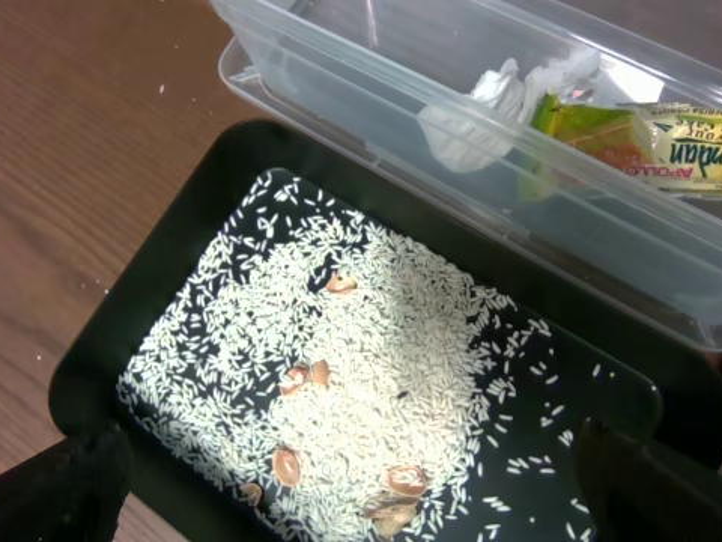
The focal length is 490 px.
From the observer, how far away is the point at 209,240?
284mm

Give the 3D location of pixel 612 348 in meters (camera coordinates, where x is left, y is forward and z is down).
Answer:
(-0.124, 0.244, 0.038)

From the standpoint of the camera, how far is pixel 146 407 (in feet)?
0.877

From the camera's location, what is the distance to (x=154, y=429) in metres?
0.264

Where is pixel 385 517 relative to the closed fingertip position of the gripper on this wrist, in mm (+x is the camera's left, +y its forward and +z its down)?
(-16, 144, 87)

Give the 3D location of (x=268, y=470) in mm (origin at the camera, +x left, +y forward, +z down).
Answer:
(48, 251, 103)

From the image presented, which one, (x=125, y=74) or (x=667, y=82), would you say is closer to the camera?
(x=667, y=82)

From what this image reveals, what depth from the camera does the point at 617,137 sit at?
0.845 feet

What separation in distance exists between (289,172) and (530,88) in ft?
0.454

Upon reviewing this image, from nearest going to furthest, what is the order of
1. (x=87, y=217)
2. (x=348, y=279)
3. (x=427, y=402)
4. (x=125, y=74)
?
(x=427, y=402) → (x=348, y=279) → (x=87, y=217) → (x=125, y=74)

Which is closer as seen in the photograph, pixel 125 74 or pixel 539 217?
pixel 539 217

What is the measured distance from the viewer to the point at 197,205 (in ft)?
0.869

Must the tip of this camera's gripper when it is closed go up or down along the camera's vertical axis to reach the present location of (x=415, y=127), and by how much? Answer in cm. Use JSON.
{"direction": "up", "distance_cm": 10.0}

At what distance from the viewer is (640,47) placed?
0.282 meters

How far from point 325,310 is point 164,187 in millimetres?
130

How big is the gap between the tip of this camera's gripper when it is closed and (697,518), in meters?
0.057

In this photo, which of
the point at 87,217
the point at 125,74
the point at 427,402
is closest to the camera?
the point at 427,402

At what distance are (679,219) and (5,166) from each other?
15.00 inches

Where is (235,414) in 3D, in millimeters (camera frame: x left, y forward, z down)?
(67, 260, 77)

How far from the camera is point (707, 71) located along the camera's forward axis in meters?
0.273

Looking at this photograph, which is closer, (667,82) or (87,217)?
(667,82)

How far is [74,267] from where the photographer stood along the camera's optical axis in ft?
0.965

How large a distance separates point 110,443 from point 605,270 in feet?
0.765

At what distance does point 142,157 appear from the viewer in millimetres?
307

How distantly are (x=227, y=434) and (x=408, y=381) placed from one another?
100 mm

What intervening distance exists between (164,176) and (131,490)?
179 millimetres

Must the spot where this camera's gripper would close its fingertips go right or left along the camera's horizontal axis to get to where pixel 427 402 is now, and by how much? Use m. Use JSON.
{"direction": "right", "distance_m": 0.037}
